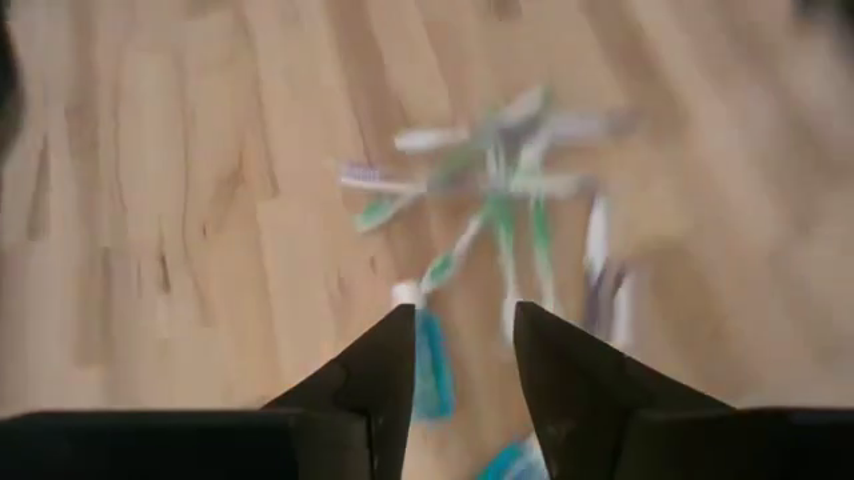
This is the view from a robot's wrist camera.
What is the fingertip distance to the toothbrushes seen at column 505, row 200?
about 0.231m

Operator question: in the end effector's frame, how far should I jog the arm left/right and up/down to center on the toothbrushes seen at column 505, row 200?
right 0.046m, then down 0.026m

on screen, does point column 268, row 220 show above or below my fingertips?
above

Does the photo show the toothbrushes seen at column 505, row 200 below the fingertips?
no

